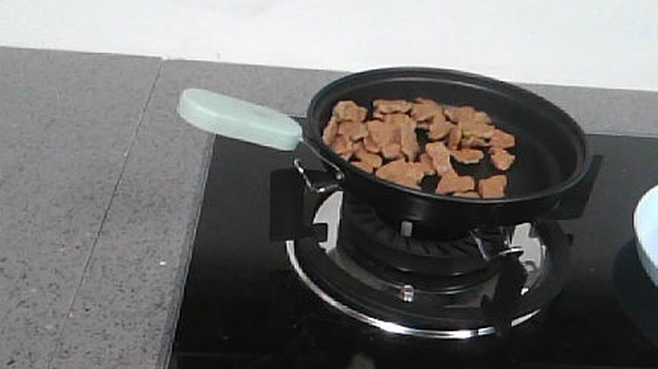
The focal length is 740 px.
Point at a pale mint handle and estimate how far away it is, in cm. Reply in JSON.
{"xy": [240, 115], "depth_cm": 36.1}
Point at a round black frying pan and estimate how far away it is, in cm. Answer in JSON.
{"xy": [442, 142], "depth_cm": 45.6}
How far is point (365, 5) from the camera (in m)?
0.653
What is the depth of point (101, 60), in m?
0.659
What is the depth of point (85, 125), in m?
0.572
